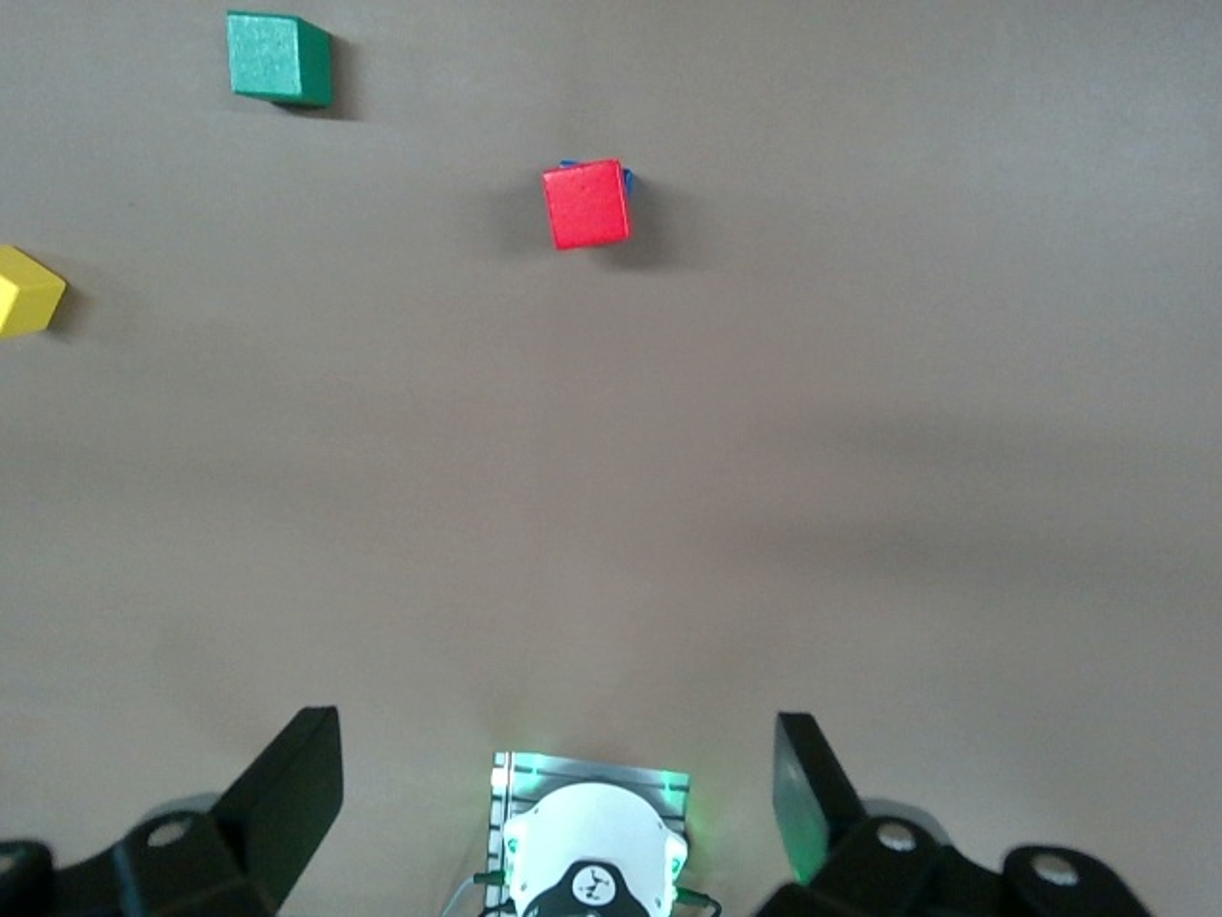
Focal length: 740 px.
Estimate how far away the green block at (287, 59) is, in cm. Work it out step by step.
Real size ≈ 6.4 cm
Edges: (230, 59), (329, 59)
Apparent size = 329 − 230 = 99 px
Distance = focal length × real size ÷ apparent size = 740 × 6.4 ÷ 99 = 47.8 cm
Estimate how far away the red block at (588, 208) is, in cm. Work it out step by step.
Real size ≈ 4.9 cm
Edges: (581, 165), (594, 244)
Apparent size = √((594 − 581)² + (244 − 165)²) = 80 px
Distance = focal length × real size ÷ apparent size = 740 × 4.9 ÷ 80 = 45.3 cm
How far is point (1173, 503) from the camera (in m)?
0.62
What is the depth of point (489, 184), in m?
0.56
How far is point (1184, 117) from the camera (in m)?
0.52
